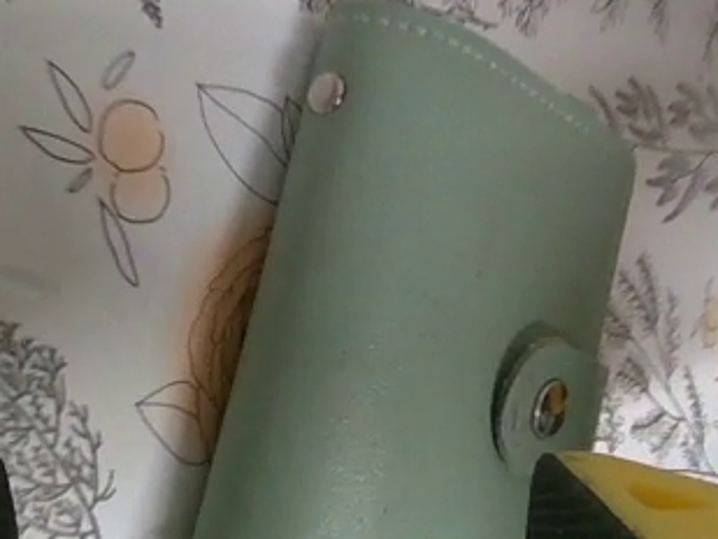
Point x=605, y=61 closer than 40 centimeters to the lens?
Yes
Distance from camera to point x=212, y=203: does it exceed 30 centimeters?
No
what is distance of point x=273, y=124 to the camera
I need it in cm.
14.0 centimeters
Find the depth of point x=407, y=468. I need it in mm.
141 millimeters
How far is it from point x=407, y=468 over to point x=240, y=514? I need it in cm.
2.7 centimeters
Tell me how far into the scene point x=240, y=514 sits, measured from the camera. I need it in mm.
128 millimeters
